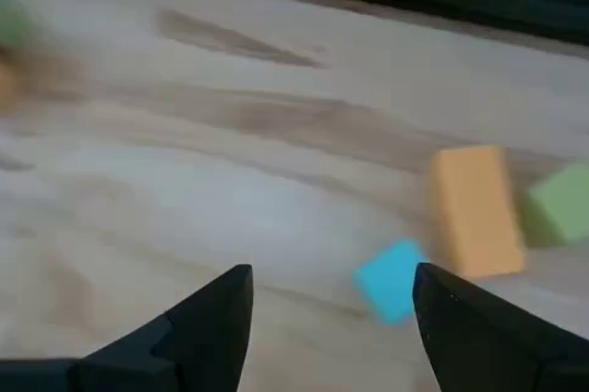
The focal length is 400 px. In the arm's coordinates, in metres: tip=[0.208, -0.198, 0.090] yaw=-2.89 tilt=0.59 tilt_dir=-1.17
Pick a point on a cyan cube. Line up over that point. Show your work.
Cyan cube: at (394, 282)
Where the gripper would land: (338, 292)
Error right in the picture ≈ 0.026 m
Error up in the picture ≈ 0.004 m
Picture right, in the arm's axes = (cos(yaw), sin(yaw)) = (cos(-2.89), sin(-2.89)) = (-0.969, -0.249)
Picture up, in the arm's axes = (-sin(yaw), cos(yaw)) = (0.249, -0.969)
Move = error right × picture right + error up × picture up = 0.026 × (-0.969, -0.249) + 0.004 × (0.249, -0.969) = (-0.024, -0.010) m
New position = tip + move = (0.208, -0.198) + (-0.024, -0.010) = (0.184, -0.208) m
Distance to move = √((-0.024)² + (-0.010)²) = 0.026 m
Lined up to begin with (within 0.02 m)? 0.026 ≥ 0.02, so no
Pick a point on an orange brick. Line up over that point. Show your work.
Orange brick: at (475, 211)
Where the gripper would land: (338, 292)
Error right in the picture ≈ 0.064 m
Error up in the picture ≈ 0.035 m
Picture right, in the arm's axes = (cos(yaw), sin(yaw)) = (cos(-2.89), sin(-2.89)) = (-0.969, -0.249)
Picture up, in the arm's axes = (-sin(yaw), cos(yaw)) = (0.249, -0.969)
Move = error right × picture right + error up × picture up = 0.064 × (-0.969, -0.249) + 0.035 × (0.249, -0.969) = (-0.053, -0.050) m
New position = tip + move = (0.208, -0.198) + (-0.053, -0.050) = (0.155, -0.248) m
Distance to move = √((-0.053)² + (-0.050)²) = 0.073 m
Lined up to begin with (within 0.02 m)? 0.073 ≥ 0.02, so no
